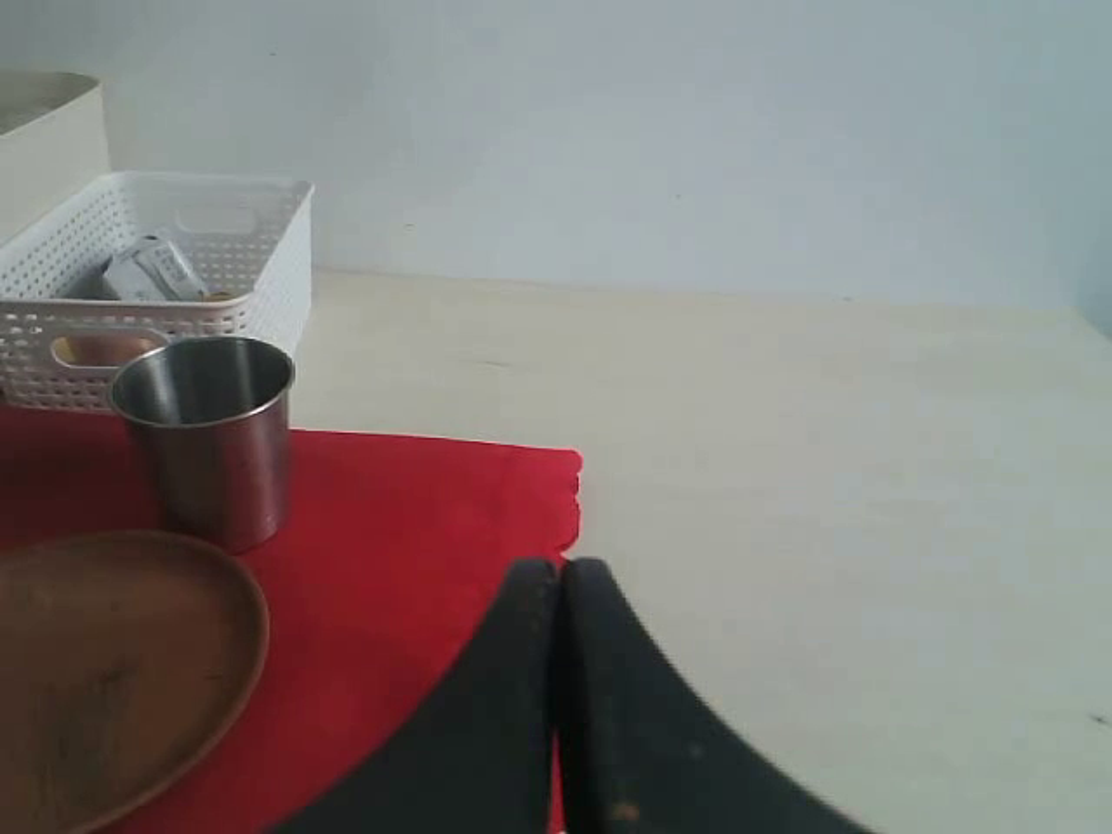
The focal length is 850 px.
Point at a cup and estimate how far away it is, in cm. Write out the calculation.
Position in the image: (202, 403)
Endpoints: (193, 534), (203, 338)
Apparent size = sqrt((203 - 193)^2 + (534 - 338)^2) = 196 px
Real size ≈ 9.1 cm
Distance = focal length * real size / apparent size = 850 * 9.1 / 196 = 39.5 cm
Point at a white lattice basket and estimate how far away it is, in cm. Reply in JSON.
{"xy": [240, 230], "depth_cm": 62.5}
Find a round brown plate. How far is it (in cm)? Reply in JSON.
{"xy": [132, 633], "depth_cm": 34.7}
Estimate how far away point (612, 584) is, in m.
0.11
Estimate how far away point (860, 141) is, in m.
0.62
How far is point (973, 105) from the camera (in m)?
0.60
